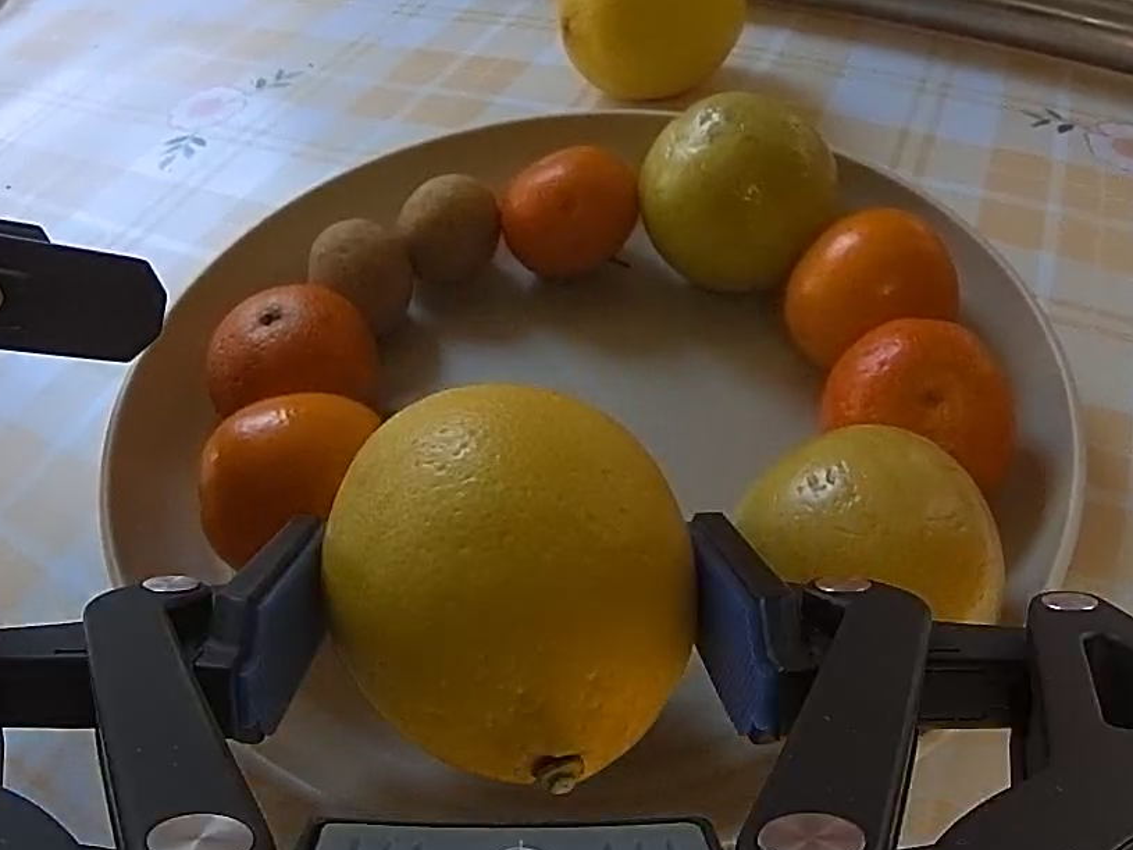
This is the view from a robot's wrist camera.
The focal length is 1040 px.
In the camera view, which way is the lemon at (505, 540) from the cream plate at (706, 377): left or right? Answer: Left
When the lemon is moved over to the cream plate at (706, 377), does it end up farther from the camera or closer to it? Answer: Farther
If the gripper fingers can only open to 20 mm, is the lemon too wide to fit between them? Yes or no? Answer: Yes
